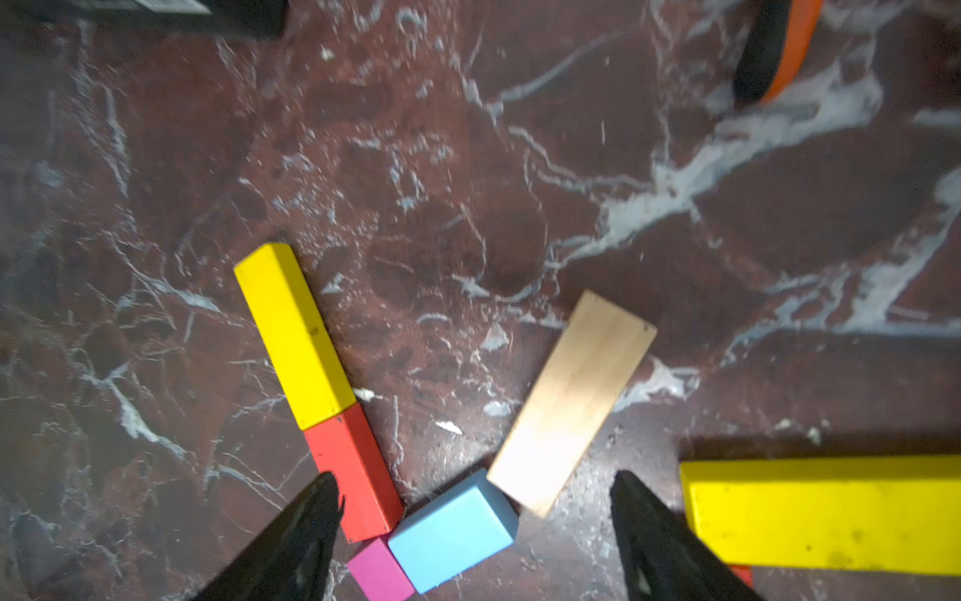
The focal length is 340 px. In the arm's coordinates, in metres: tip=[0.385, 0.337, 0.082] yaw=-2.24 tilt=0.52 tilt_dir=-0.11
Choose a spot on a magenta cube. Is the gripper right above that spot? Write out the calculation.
Magenta cube: at (379, 572)
Where the gripper would land: (515, 405)
Error right in the picture ≈ -0.068 m
Error up in the picture ≈ -0.085 m
Picture right, in the arm's axes = (cos(yaw), sin(yaw)) = (cos(-2.24), sin(-2.24)) = (-0.620, -0.784)
Picture up, in the arm's axes = (-sin(yaw), cos(yaw)) = (0.784, -0.620)
Move = error right × picture right + error up × picture up = -0.068 × (-0.620, -0.784) + (-0.085) × (0.784, -0.620) = (-0.024, 0.106) m
Goal = tip + move = (0.385, 0.337) + (-0.024, 0.106) = (0.361, 0.443) m
Distance to move = √((-0.024)² + 0.106²) = 0.109 m
Lined up (within 0.02 m)? 0.109 ≥ 0.02, so no
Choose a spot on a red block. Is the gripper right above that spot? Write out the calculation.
Red block: at (353, 474)
Where the gripper would land: (515, 405)
Error right in the picture ≈ -0.081 m
Error up in the picture ≈ -0.038 m
Picture right, in the arm's axes = (cos(yaw), sin(yaw)) = (cos(-2.24), sin(-2.24)) = (-0.620, -0.784)
Picture up, in the arm's axes = (-sin(yaw), cos(yaw)) = (0.784, -0.620)
Move = error right × picture right + error up × picture up = -0.081 × (-0.620, -0.784) + (-0.038) × (0.784, -0.620) = (0.020, 0.087) m
Goal = tip + move = (0.385, 0.337) + (0.020, 0.087) = (0.405, 0.424) m
Distance to move = √(0.020² + 0.087²) = 0.089 m
Lined up (within 0.02 m)? 0.089 ≥ 0.02, so no
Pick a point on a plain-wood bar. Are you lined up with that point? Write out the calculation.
Plain-wood bar: at (572, 400)
Where the gripper would land: (515, 405)
Error right in the picture ≈ 0.026 m
Error up in the picture ≈ 0.009 m
Picture right, in the arm's axes = (cos(yaw), sin(yaw)) = (cos(-2.24), sin(-2.24)) = (-0.620, -0.784)
Picture up, in the arm's axes = (-sin(yaw), cos(yaw)) = (0.784, -0.620)
Move = error right × picture right + error up × picture up = 0.026 × (-0.620, -0.784) + 0.009 × (0.784, -0.620) = (-0.009, -0.026) m
Goal = tip + move = (0.385, 0.337) + (-0.009, -0.026) = (0.376, 0.311) m
Distance to move = √((-0.009)² + (-0.026)²) = 0.028 m
Lined up (within 0.02 m)? 0.028 ≥ 0.02, so no
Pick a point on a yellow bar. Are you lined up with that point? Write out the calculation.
Yellow bar: at (293, 333)
Where the gripper would land: (515, 405)
Error right in the picture ≈ -0.114 m
Error up in the picture ≈ 0.028 m
Picture right, in the arm's axes = (cos(yaw), sin(yaw)) = (cos(-2.24), sin(-2.24)) = (-0.620, -0.784)
Picture up, in the arm's axes = (-sin(yaw), cos(yaw)) = (0.784, -0.620)
Move = error right × picture right + error up × picture up = -0.114 × (-0.620, -0.784) + 0.028 × (0.784, -0.620) = (0.093, 0.072) m
Goal = tip + move = (0.385, 0.337) + (0.093, 0.072) = (0.478, 0.409) m
Distance to move = √(0.093² + 0.072²) = 0.118 m
Lined up (within 0.02 m)? 0.118 ≥ 0.02, so no
